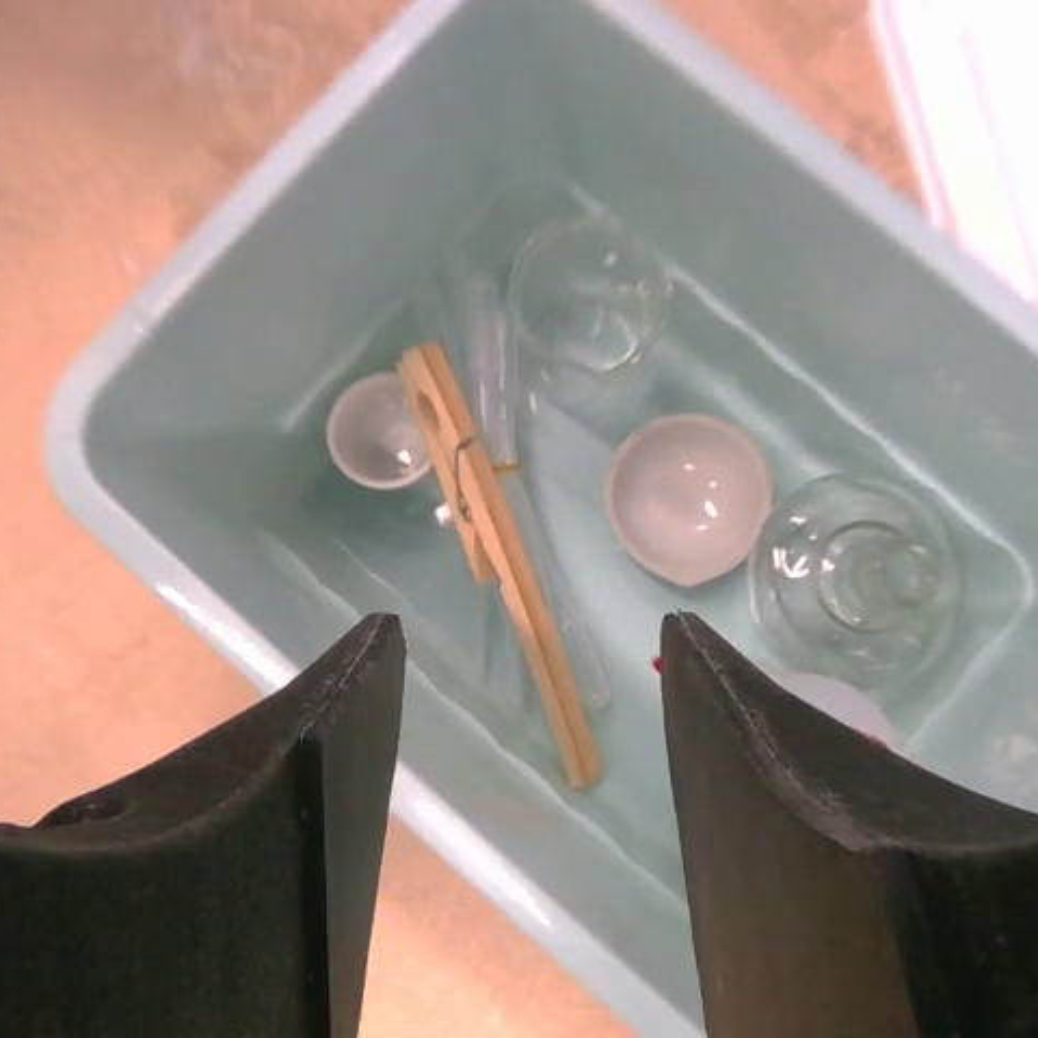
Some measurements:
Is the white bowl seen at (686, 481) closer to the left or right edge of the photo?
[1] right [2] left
[1]
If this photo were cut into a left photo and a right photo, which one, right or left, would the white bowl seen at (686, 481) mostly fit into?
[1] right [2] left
[1]
